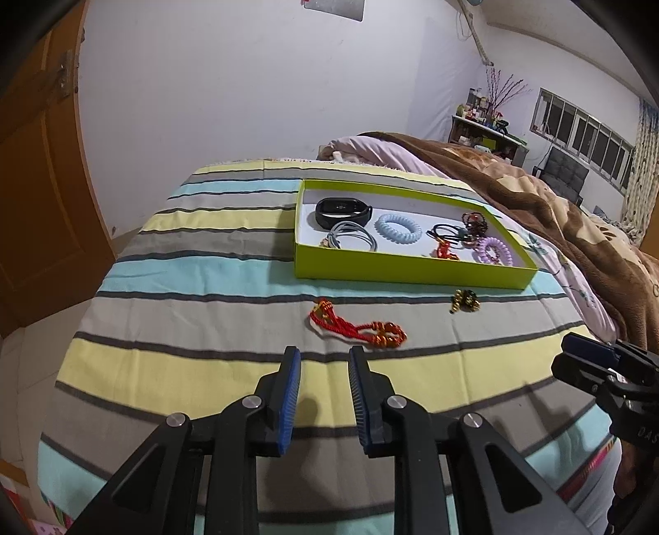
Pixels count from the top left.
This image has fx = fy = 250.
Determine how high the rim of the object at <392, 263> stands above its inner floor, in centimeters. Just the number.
3.0
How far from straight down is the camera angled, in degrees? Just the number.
50
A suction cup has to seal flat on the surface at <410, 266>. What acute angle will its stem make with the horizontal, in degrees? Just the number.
3
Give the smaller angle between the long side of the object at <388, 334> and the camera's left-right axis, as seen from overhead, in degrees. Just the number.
21
